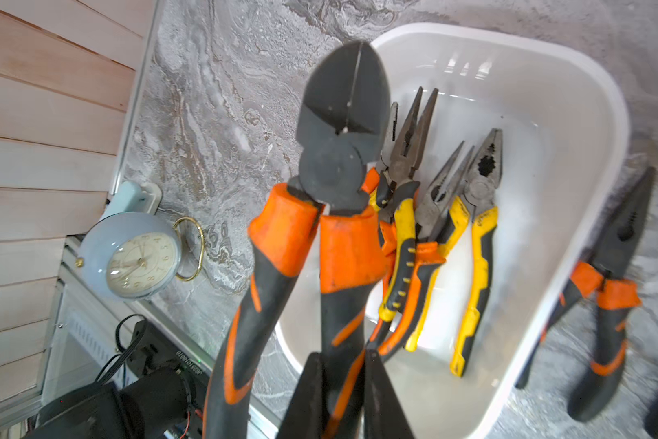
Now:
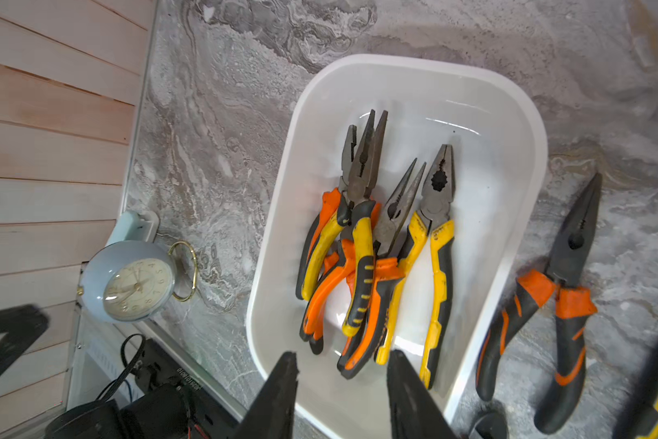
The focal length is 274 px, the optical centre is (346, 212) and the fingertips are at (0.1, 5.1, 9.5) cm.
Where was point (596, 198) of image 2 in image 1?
[648, 192]
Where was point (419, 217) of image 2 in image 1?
[462, 202]
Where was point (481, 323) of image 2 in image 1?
[540, 314]
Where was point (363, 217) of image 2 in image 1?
[407, 198]
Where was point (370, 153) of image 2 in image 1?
[417, 132]
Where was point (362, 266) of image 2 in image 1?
[405, 248]
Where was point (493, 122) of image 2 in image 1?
[553, 108]
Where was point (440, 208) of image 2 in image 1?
[485, 194]
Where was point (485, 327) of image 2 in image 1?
[542, 319]
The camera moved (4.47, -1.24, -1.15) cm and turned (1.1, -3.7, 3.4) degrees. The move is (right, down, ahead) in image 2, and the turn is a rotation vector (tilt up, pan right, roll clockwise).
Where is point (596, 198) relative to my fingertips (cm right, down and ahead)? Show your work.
Same point in image 1: (648, 192)
Lens distortion: small
With the camera's turn undone = (648, 192) rotated by (-1.1, 3.7, -3.4) degrees = (688, 176)
Parallax in x = 688 - 596 = 92 px
Pixels from centre = 688 - 346 = 342 px
Depth = (focal length × move right - pixels from centre × move ahead) / parallax = (274 × 4.47 - 342 × (-1.15)) / 92 = (1224.78 - (-393.3)) / 92 = 1618.08 / 92 = 17.6 cm
Right of the camera ≈ 16.2 cm
Down from the camera ≈ -0.8 cm
Offset = (right, down, depth) - fingertips = (16.2, -0.8, 17.6) - (0.1, 5.1, 9.5) = (16.1, -5.9, 8.1) cm
Is that point where the fingertips would close? no
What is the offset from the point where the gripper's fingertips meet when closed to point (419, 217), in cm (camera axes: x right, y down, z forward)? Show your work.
Same point in image 1: (462, 202)
Lens distortion: small
With the camera's turn undone = (462, 202) rotated by (-1.1, 3.7, -3.4) degrees = (483, 199)
Parallax in x = 483 - 419 = 64 px
Pixels from centre = 483 - 346 = 137 px
Depth = (focal length × move right - pixels from centre × move ahead) / parallax = (274 × 4.47 - 137 × (-1.15)) / 64 = (1224.78 - (-157.55)) / 64 = 1382.33 / 64 = 21.6 cm
Right of the camera = (x - centre x) × depth / focal length = (419 - 346) × 21.6 / 274 = 5.8 cm
Down from the camera = (y - centre y) × depth / focal length = (217 - 212) × 21.6 / 274 = 0.4 cm
Offset = (right, down, depth) - fingertips = (5.8, 0.4, 21.6) - (0.1, 5.1, 9.5) = (5.7, -4.7, 12.1) cm
Is that point where the fingertips would close? no
